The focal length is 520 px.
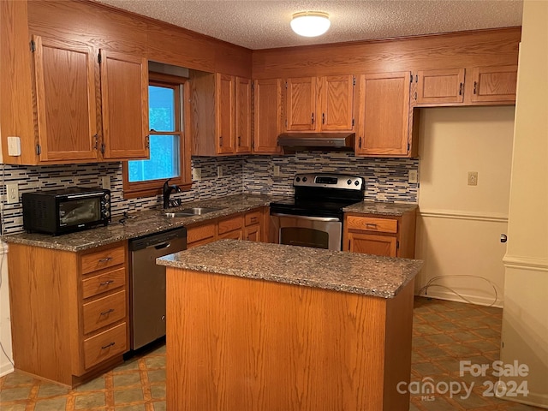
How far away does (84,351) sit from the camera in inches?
120

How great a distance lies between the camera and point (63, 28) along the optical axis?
308 cm

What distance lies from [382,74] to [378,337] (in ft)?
9.90

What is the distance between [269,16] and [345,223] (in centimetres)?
184

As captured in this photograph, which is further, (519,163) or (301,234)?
(301,234)

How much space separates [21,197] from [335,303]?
2.17 meters

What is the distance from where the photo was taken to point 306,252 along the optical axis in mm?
2639

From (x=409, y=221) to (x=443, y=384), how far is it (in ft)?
5.61

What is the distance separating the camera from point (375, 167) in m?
4.96

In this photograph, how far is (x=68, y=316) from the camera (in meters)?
3.03

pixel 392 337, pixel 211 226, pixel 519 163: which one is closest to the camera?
pixel 392 337

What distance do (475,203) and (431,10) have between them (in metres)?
1.85

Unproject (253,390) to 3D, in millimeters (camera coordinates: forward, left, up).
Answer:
(2332, 90, -827)

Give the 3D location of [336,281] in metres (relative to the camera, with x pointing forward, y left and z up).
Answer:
(2.12, -0.25, -0.31)

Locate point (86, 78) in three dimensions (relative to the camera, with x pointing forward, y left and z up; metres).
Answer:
(3.24, 1.17, 0.79)

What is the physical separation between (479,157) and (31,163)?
3.55m

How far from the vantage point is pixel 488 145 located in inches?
177

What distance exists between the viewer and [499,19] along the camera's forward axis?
3.76 meters

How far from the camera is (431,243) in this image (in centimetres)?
480

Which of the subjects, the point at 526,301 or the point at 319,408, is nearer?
the point at 319,408

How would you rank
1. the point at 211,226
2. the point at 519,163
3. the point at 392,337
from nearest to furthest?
the point at 392,337, the point at 519,163, the point at 211,226

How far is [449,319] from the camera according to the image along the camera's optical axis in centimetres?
426

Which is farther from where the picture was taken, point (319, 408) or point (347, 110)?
point (347, 110)
